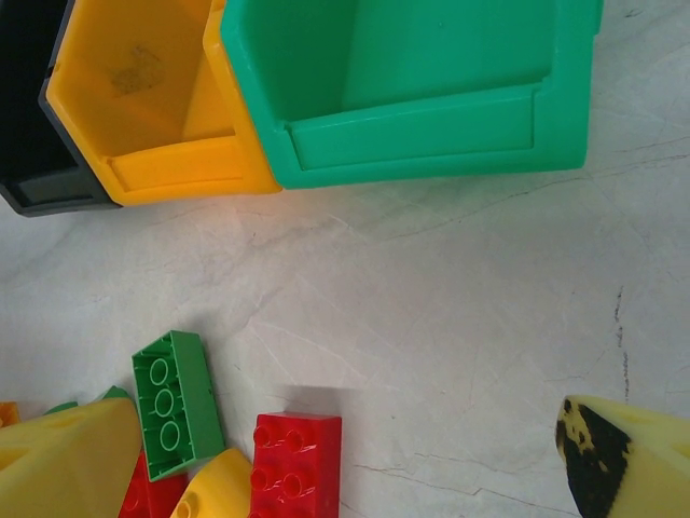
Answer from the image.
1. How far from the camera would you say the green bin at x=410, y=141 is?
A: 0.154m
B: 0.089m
A
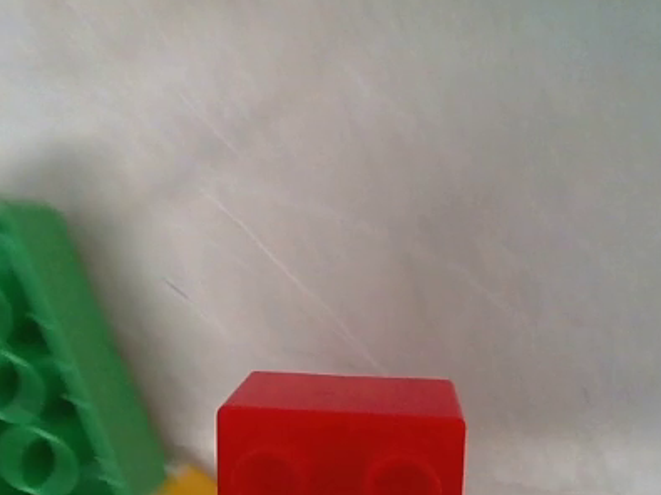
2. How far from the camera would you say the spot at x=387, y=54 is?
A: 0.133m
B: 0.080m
A
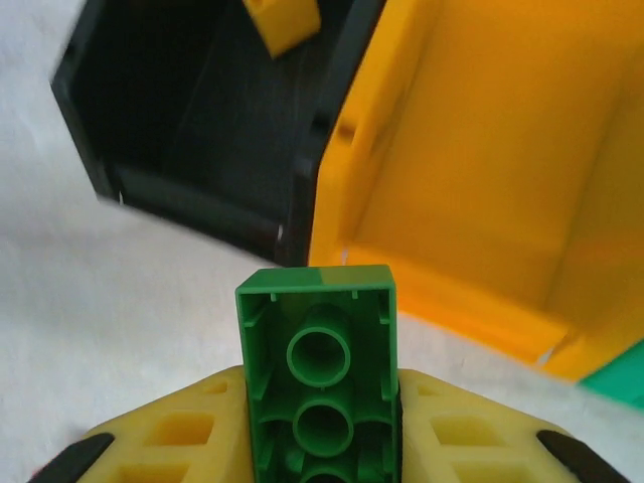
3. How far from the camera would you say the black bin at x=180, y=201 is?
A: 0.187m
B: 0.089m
A
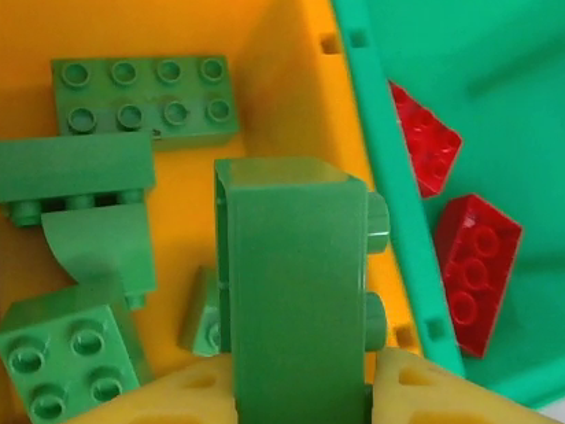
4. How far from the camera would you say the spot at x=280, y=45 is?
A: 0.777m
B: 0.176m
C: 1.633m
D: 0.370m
B
